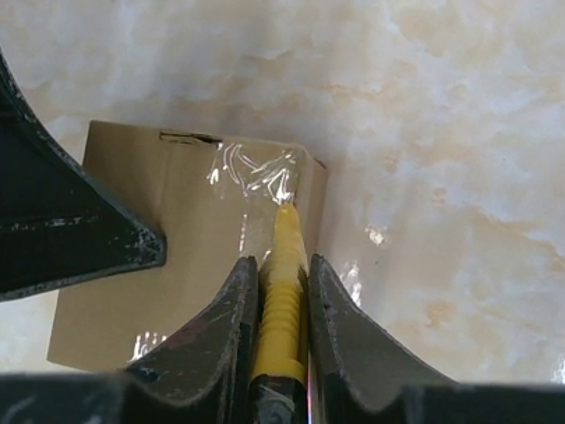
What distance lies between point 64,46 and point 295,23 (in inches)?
5.57

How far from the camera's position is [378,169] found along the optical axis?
0.276 metres

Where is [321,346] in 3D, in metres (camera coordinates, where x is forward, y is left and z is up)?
(0.092, -0.007, -0.022)

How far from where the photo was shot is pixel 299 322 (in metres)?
0.120

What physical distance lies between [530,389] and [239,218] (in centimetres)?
19.8

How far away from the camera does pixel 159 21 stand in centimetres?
31.2

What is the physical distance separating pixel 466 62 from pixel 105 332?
8.40 inches

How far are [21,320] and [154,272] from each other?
0.135m

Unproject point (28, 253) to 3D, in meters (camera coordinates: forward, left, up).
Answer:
(0.200, 0.092, -0.015)

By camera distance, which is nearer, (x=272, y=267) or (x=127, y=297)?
(x=272, y=267)

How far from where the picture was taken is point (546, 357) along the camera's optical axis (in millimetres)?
252

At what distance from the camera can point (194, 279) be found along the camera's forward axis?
23.2cm

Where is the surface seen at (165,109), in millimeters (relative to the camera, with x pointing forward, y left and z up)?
(308, 66, 58)

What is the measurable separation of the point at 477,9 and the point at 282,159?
134 mm

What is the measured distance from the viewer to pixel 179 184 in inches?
9.35

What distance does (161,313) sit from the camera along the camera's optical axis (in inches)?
9.26

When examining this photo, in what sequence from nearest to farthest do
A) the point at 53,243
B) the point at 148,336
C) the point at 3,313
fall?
the point at 53,243 → the point at 148,336 → the point at 3,313

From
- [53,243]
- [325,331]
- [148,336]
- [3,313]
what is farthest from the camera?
[3,313]

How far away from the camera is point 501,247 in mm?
259

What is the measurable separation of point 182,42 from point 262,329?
9.22 inches

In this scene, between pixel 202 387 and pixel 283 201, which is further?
pixel 283 201

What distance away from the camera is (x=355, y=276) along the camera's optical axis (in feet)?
0.906
